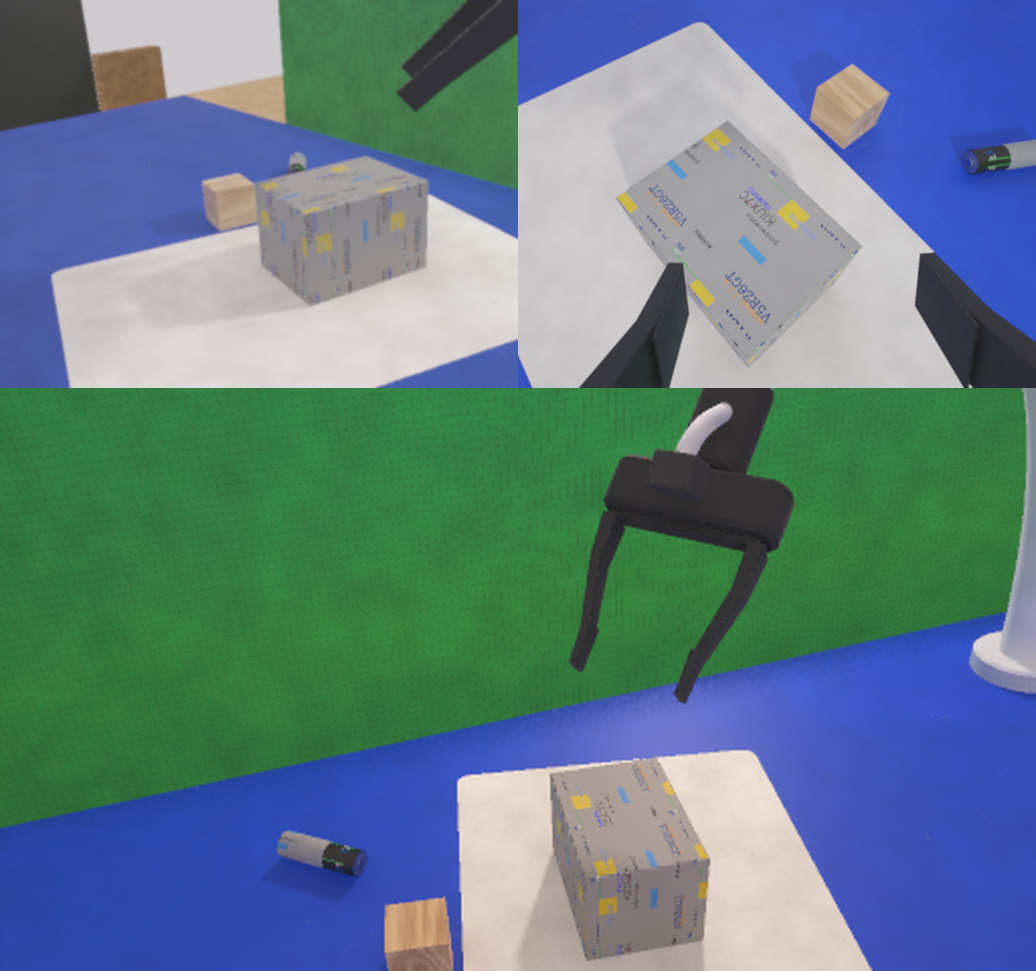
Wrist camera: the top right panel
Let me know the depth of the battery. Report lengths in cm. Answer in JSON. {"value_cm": 30.8}
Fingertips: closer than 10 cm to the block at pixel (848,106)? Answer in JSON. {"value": false}
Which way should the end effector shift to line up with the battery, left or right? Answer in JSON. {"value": "right"}
